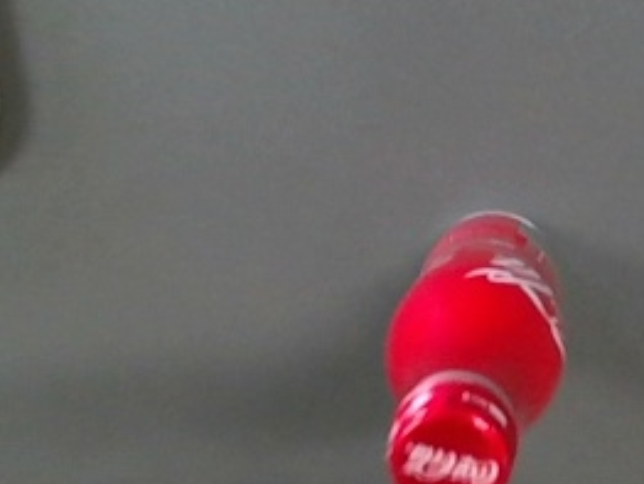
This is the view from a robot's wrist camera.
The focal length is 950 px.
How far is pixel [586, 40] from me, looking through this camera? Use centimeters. 34.3 cm
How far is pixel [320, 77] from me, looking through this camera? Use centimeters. 36.4 cm
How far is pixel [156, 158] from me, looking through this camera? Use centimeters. 38.2 cm
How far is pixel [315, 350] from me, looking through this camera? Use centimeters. 38.4 cm
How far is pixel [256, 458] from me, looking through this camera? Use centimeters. 39.8 cm
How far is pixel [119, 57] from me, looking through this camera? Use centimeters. 37.8 cm
